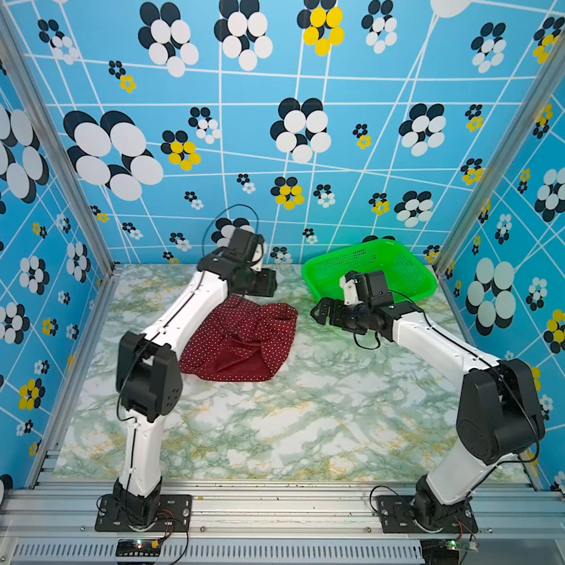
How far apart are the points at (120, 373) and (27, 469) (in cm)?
55.6
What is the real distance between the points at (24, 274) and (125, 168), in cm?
39.2
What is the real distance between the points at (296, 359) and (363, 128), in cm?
64.5
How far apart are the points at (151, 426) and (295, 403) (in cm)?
44.8
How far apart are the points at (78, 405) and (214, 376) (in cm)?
36.7
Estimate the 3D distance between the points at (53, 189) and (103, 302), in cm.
38.4
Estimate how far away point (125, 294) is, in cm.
116.0
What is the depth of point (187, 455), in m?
0.834
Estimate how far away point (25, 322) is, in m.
0.827
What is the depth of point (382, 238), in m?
1.181
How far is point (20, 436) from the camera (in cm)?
82.2
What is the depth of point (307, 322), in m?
1.083
